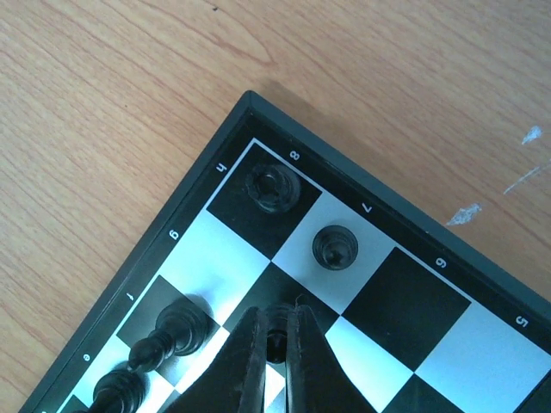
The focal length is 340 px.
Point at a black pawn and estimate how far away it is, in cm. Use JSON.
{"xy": [336, 243], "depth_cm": 11.2}
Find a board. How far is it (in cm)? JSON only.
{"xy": [431, 329], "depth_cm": 11.5}
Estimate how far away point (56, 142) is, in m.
0.158
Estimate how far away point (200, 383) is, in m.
0.054
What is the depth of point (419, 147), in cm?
13.2
